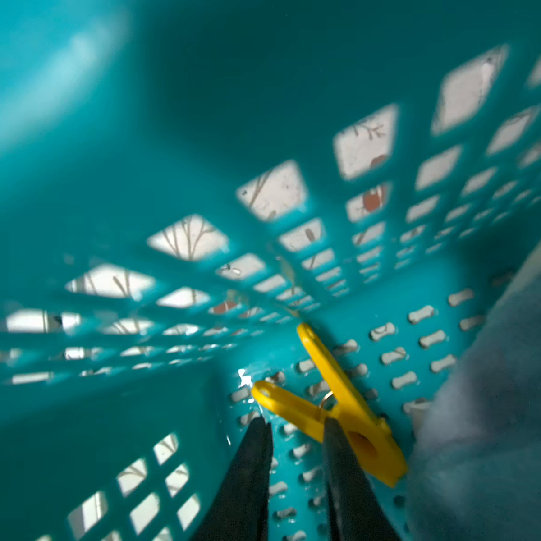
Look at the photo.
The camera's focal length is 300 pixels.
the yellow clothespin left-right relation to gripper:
Right.
